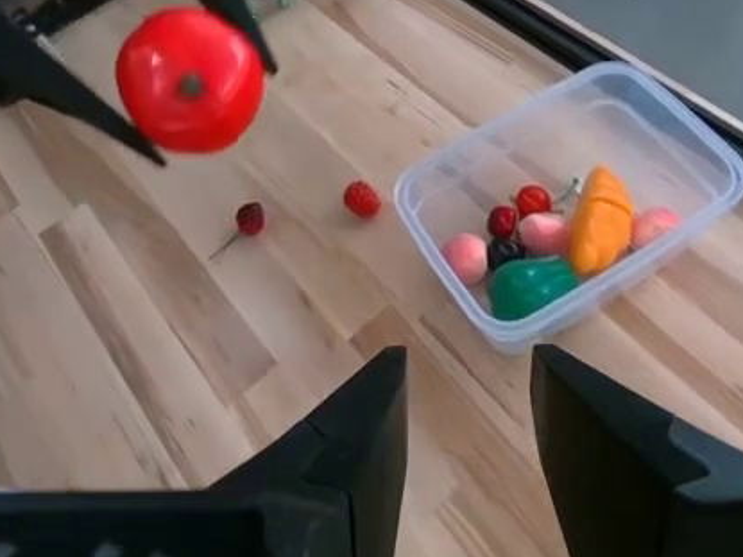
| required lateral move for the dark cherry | right |
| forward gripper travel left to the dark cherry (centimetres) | 26.4 |
